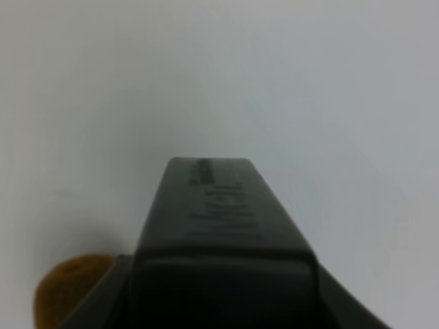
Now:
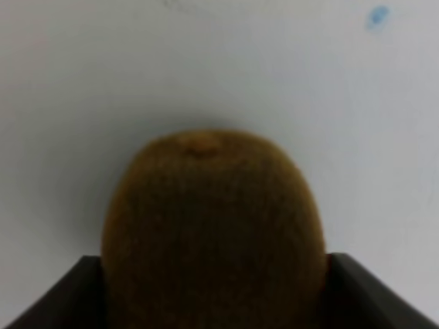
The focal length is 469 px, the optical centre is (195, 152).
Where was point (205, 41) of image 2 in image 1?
[88, 192]
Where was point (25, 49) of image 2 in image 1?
[5, 208]
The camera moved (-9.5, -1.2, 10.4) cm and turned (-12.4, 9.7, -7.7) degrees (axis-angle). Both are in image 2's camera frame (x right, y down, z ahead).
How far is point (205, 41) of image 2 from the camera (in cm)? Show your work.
Same point in image 1: (88, 192)
Lens distortion: small
Corrected for the turn = (88, 192) rotated by (12.4, -9.7, 7.7) degrees = (1, 68)
Disparity in x = 1 - 205 = -204 px
Pixels from centre = 1 - 195 = -194 px
Depth = (focal length * move right - pixels from centre * move ahead) / disparity = (469 * (-9.5) - (-194) * 10.4) / (-204) = (-4455.5 - (-2017.6)) / (-204) = -2437.9 / (-204) = 12.0 cm
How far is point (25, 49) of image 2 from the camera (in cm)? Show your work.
Same point in image 1: (5, 208)
Lens distortion: small
Corrected for the turn = (5, 208) rotated by (12.4, -9.7, 7.7) degrees = (-96, 72)
Disparity in x = -96 - 25 = -121 px
Pixels from centre = -96 - 195 = -291 px
Depth = (focal length * move right - pixels from centre * move ahead) / disparity = (469 * (-9.5) - (-291) * 10.4) / (-121) = (-4455.5 - (-3026.4)) / (-121) = -1429.1 / (-121) = 11.8 cm
